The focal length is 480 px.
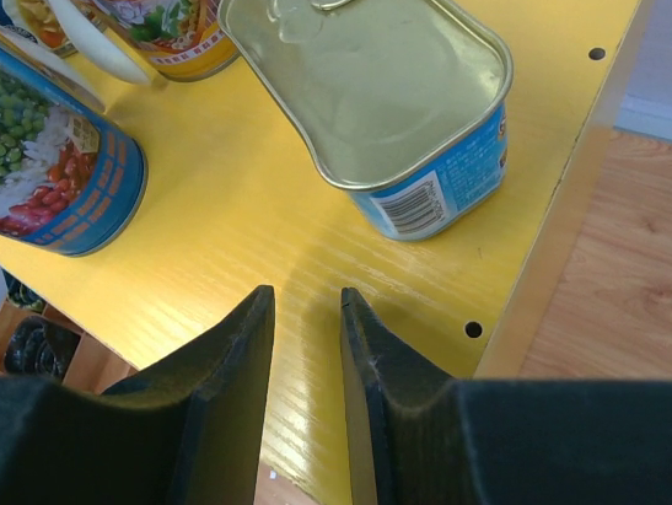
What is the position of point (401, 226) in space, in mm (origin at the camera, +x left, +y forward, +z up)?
(-19, 143, 8)

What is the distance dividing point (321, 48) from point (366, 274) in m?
0.073

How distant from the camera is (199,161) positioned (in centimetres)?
20.5

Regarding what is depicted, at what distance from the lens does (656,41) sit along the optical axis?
41.5 centimetres

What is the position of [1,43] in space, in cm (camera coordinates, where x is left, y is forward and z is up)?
(11.6, 16.0, 7.3)

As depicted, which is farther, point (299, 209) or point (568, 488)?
point (299, 209)

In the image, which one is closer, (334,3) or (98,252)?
(334,3)

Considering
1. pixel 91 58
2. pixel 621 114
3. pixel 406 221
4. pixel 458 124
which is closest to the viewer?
pixel 458 124

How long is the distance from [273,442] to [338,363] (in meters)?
0.033

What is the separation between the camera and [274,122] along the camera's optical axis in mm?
198

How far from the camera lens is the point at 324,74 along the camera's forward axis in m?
0.133

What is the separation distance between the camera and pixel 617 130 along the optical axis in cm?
49.4

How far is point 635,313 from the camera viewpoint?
43.8 centimetres

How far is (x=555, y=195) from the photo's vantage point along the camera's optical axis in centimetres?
15.0

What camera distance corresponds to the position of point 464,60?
12.0cm

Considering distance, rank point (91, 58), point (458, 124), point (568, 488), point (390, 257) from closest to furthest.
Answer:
1. point (568, 488)
2. point (458, 124)
3. point (390, 257)
4. point (91, 58)

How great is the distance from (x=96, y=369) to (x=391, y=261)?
0.569m

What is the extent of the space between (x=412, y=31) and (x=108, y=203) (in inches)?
5.43

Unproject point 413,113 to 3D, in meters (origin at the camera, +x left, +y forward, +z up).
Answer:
(-0.019, 0.120, 0.035)

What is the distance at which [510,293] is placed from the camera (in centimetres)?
14.6

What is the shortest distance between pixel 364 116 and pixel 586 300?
0.409m

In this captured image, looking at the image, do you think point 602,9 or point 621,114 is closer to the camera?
point 602,9
